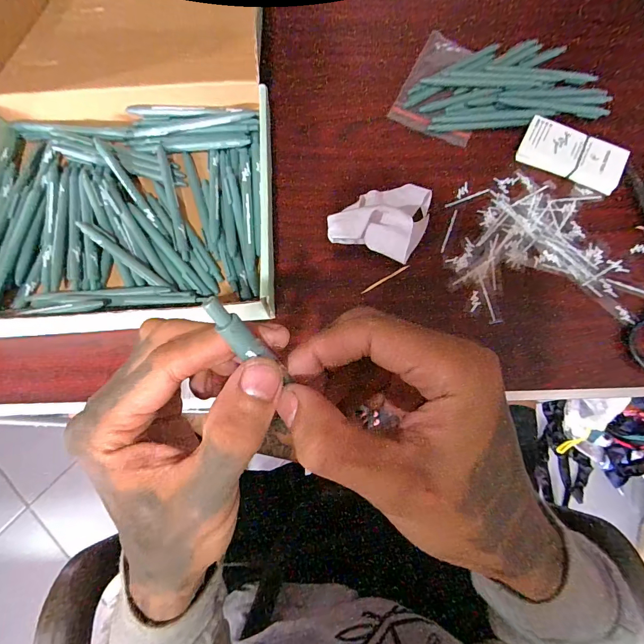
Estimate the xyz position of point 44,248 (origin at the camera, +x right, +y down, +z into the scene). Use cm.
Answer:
(-27.6, -7.4, 37.2)

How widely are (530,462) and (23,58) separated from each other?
3.934 feet

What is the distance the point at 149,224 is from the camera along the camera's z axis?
1.258ft

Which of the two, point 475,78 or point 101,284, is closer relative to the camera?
point 101,284

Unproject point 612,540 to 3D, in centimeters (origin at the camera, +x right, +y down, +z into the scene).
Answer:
(29.2, 22.0, 37.5)

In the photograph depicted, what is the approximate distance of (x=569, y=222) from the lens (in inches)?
15.76

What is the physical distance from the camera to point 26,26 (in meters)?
0.429

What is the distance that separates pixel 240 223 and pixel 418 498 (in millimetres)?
315

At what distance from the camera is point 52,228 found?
37.8cm

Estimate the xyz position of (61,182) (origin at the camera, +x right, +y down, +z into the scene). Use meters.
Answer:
(-0.274, -0.148, 0.392)

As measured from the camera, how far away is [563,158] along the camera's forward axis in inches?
16.19

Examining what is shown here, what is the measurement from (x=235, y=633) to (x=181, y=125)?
1.771 feet

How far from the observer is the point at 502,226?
401 mm

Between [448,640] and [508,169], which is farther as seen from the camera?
[508,169]

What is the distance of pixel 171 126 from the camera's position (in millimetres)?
415

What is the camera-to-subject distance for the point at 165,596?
0.559ft

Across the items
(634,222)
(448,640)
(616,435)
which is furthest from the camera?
(616,435)

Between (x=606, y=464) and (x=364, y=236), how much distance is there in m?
0.943

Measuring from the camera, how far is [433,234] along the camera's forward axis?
40.4cm

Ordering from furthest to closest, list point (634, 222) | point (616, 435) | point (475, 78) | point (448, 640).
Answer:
point (616, 435) → point (475, 78) → point (634, 222) → point (448, 640)

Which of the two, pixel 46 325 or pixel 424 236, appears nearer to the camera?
pixel 46 325

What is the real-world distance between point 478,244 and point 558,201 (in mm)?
109

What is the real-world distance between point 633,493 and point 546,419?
9.40 inches
